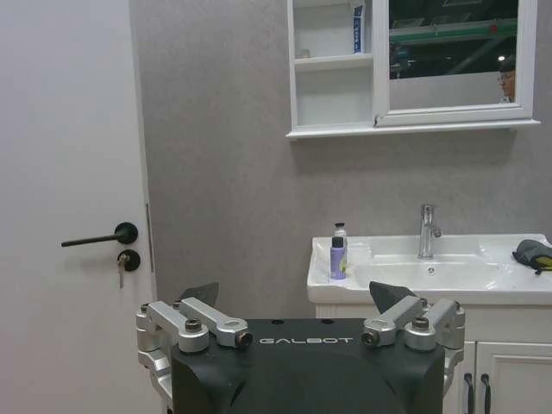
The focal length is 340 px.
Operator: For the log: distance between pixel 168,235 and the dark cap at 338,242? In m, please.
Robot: ~0.738 m.
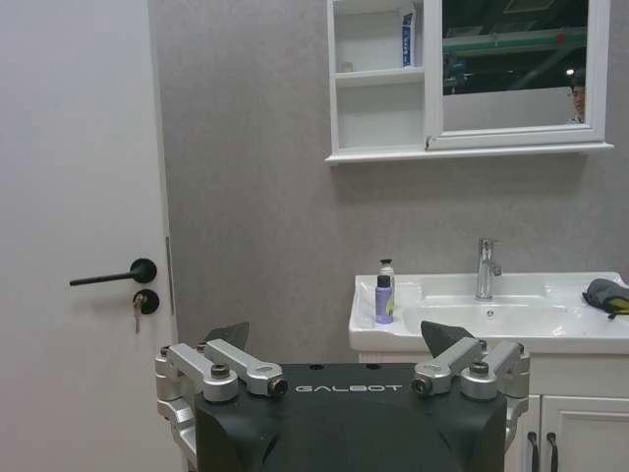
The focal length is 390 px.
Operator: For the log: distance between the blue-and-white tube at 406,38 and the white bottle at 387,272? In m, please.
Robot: ~0.717 m.
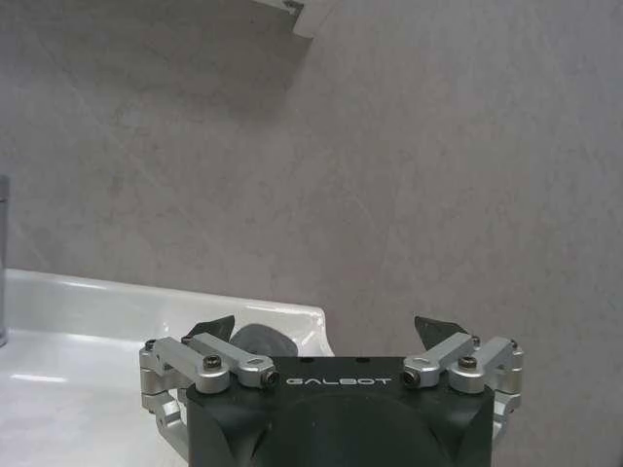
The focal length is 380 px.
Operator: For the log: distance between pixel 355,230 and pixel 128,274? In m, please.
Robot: ~0.322 m.
